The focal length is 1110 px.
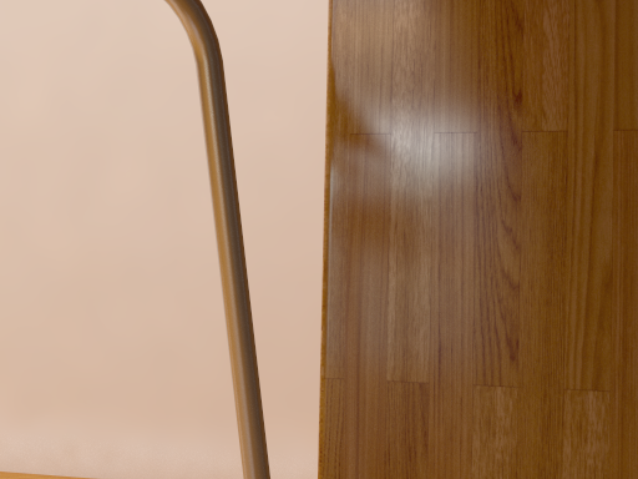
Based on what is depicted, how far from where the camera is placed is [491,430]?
2.06 feet

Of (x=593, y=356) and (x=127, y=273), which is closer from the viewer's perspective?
(x=593, y=356)

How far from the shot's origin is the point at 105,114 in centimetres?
130

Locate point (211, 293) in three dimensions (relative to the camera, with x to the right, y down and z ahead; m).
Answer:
(-0.12, 0.06, 1.26)

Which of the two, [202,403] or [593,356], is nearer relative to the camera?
[593,356]

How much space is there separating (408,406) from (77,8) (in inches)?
33.1

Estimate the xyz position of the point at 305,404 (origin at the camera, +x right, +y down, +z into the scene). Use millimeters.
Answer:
(-15, 184, 1234)

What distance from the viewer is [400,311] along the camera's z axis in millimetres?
642

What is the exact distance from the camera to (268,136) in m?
1.26

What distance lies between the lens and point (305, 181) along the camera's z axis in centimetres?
125

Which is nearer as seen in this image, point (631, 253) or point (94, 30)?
point (631, 253)

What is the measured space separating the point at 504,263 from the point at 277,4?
0.71m

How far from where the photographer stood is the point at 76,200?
130cm

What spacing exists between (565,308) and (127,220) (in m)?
0.75

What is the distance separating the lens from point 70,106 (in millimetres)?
1305

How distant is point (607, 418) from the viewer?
2.03ft

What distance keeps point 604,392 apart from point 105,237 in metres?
0.79

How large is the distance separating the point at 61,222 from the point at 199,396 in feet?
0.87

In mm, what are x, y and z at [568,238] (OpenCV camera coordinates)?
(137, 0, 628)

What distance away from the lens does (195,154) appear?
127cm

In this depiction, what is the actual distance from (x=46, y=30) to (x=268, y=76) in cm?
28
